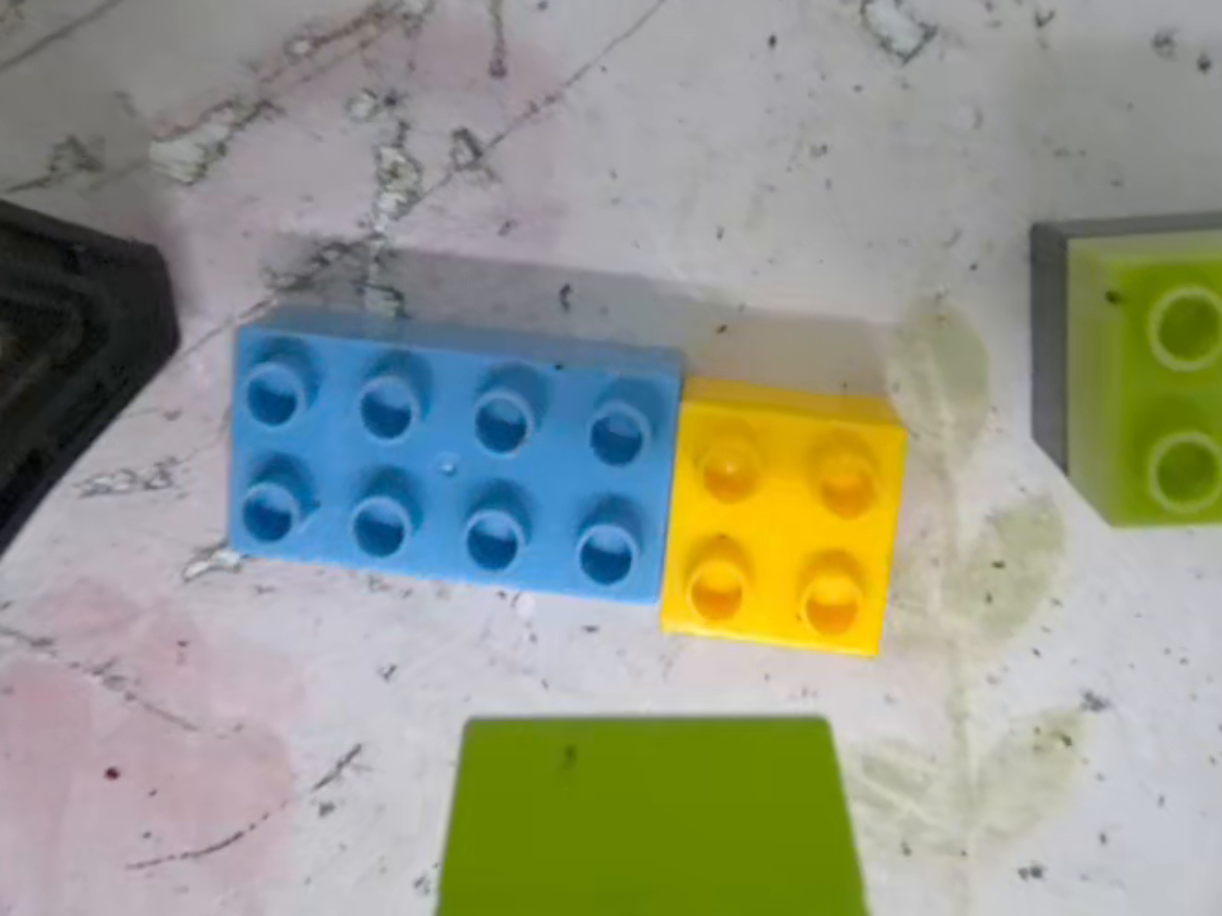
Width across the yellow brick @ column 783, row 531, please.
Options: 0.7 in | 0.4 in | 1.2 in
1.2 in
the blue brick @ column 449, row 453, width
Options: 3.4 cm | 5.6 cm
3.4 cm
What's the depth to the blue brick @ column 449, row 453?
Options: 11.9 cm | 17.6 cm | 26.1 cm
17.6 cm
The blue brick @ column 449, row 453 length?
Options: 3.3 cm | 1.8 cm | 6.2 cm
6.2 cm
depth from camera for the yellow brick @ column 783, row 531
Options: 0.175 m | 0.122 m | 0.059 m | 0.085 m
0.175 m
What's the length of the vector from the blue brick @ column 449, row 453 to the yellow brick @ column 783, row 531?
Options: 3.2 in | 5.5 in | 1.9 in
1.9 in
